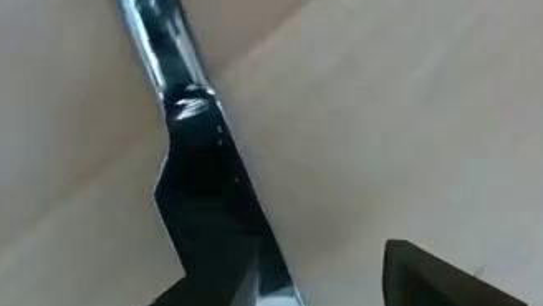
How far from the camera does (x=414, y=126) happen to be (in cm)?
10.9

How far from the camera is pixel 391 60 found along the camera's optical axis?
0.349ft

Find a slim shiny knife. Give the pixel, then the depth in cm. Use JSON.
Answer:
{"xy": [153, 17], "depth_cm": 9.4}

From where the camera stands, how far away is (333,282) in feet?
0.353

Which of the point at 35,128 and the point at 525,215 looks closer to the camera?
the point at 35,128

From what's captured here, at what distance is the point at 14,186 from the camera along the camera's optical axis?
0.092m

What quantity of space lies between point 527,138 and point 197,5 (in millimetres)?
75

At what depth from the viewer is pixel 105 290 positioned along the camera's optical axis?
0.320 feet

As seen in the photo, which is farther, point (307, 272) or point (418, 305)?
point (307, 272)

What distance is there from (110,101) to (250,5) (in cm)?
3.1

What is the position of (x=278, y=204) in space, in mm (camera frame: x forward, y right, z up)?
(103, 1, -10)

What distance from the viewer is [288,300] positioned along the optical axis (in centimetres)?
10.6

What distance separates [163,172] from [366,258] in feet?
0.146

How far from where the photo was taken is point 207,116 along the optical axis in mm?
99

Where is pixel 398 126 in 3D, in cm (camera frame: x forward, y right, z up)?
(10.8, 2.5, 0.5)

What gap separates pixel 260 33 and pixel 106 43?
0.091ft

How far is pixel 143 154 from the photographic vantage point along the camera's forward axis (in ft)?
0.316
